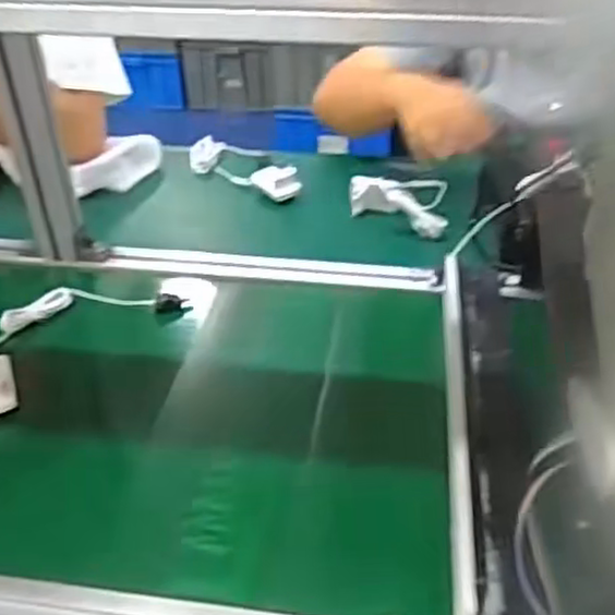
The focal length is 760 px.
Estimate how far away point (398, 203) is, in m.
0.877
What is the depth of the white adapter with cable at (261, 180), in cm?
102.2
